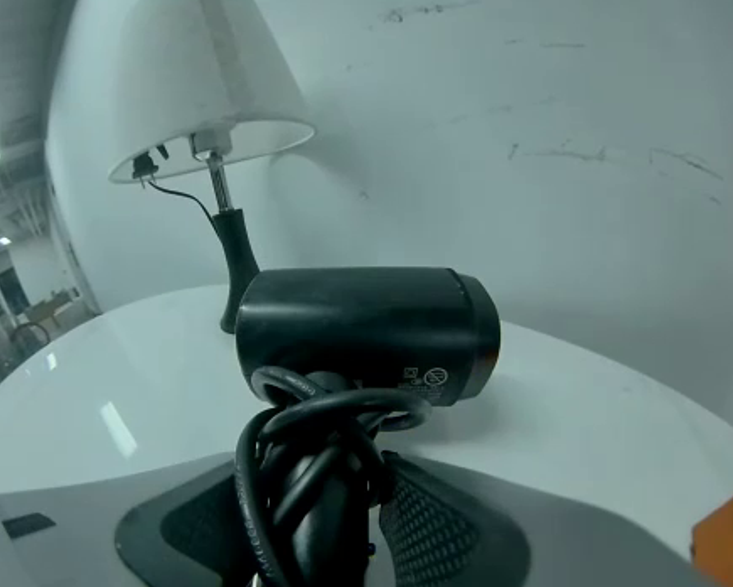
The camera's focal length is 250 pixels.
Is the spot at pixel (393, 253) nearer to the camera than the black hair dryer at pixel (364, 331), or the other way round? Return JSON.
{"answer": "black hair dryer at pixel (364, 331)"}
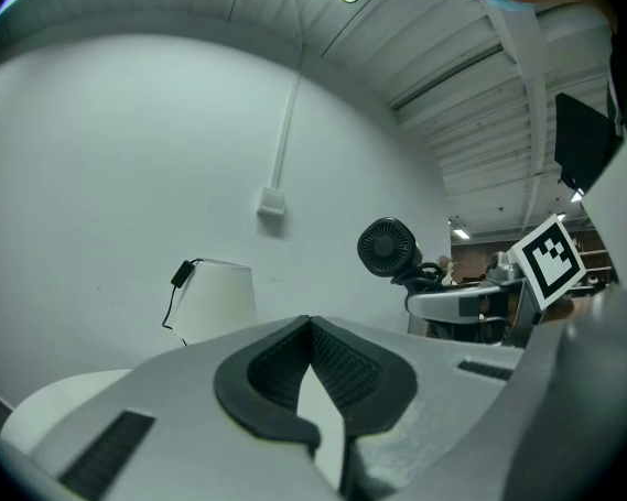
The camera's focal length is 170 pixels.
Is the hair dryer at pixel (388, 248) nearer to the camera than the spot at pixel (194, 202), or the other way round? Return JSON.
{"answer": "hair dryer at pixel (388, 248)"}
